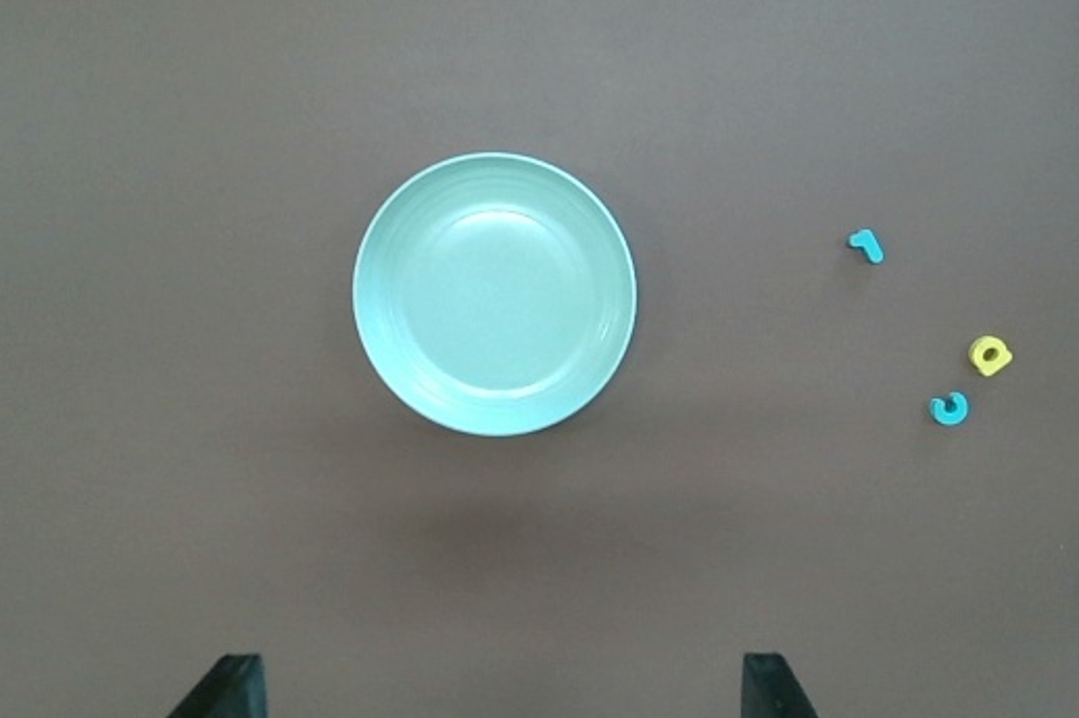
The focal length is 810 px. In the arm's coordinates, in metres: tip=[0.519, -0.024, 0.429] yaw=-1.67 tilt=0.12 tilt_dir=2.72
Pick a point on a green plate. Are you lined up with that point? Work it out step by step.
Green plate: pixel (495, 295)
Going straight down, the gripper lands at: (565, 331)
Gap right in the image ≈ -0.050 m
Gap up in the image ≈ 0.027 m
Image right, in the arm's axes = (cos(yaw), sin(yaw)) = (cos(-1.67), sin(-1.67)) = (-0.099, -0.995)
Image up, in the arm's axes = (-sin(yaw), cos(yaw)) = (0.995, -0.099)
Move = gap right · image right + gap up · image up = -0.050 · (-0.099, -0.995) + 0.027 · (0.995, -0.099) = (0.032, 0.047) m
Target = tip + move = (0.519, -0.024) + (0.032, 0.047) = (0.551, 0.023) m
Distance to move = √(0.032² + 0.047²) = 0.057 m
Lined up (within 0.02 m)? 0.057 ≥ 0.02, so no
